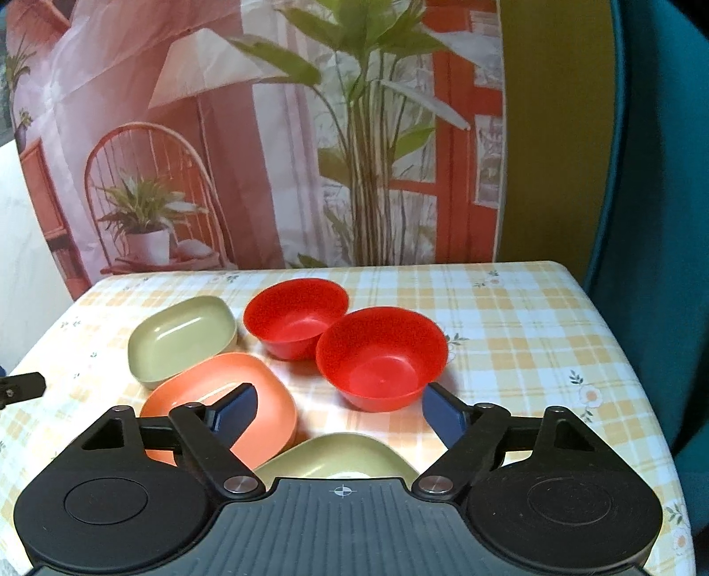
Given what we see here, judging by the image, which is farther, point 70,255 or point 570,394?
point 70,255

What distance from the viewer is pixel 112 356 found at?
0.407 meters

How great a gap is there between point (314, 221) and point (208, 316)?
25.8cm

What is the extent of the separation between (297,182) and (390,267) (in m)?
0.216

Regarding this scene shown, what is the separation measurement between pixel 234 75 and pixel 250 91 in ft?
0.138

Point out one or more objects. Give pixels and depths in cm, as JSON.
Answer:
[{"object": "glossy red plastic bowl", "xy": [380, 359], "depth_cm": 34.6}]

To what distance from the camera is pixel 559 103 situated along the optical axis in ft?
1.183

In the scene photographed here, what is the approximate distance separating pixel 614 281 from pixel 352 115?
1.530 feet

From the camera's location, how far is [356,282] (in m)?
0.490

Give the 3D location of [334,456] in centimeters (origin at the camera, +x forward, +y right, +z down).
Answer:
(25.5, -0.7, 12.0)

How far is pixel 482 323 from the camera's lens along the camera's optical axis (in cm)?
38.1

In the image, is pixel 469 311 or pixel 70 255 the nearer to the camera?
pixel 469 311

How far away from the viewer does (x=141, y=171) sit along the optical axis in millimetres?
563

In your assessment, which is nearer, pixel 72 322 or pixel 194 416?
pixel 194 416

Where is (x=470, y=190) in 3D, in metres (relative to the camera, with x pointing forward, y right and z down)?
(0.485, 0.207, -0.194)

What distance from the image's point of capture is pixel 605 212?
1.466 ft

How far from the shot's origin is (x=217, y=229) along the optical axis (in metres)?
0.626

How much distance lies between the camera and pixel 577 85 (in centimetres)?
33.2
